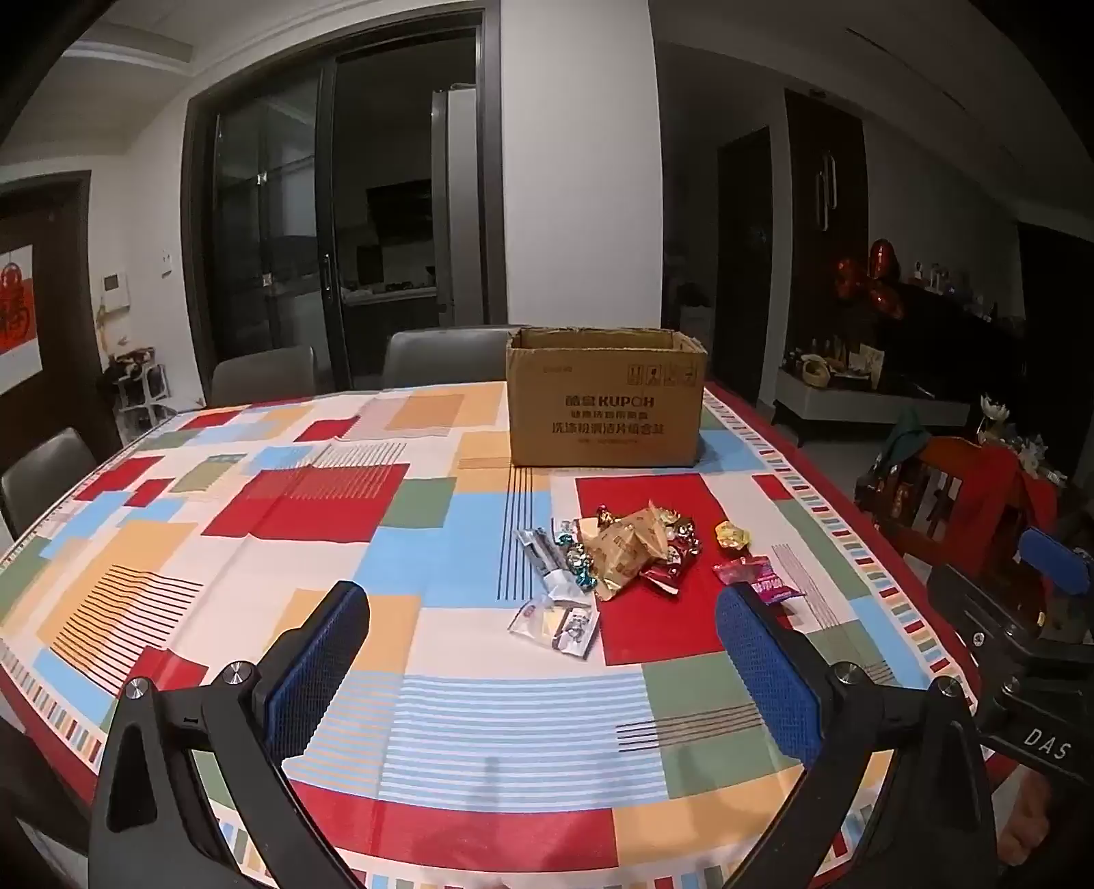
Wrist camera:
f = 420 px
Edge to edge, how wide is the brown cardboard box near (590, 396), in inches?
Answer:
About 9 inches.
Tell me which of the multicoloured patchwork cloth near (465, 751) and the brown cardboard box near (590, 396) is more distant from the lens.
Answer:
The brown cardboard box.
